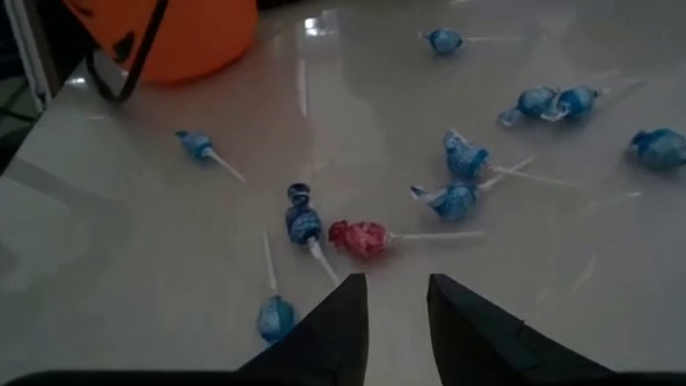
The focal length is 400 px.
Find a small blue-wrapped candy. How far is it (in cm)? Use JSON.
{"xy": [665, 150], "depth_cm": 21.2}
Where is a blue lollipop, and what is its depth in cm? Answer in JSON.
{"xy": [304, 225], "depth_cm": 22.3}
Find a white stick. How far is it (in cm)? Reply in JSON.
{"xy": [211, 154], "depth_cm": 29.2}
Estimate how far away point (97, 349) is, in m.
0.213
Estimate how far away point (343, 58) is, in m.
0.365
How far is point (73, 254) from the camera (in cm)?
26.2
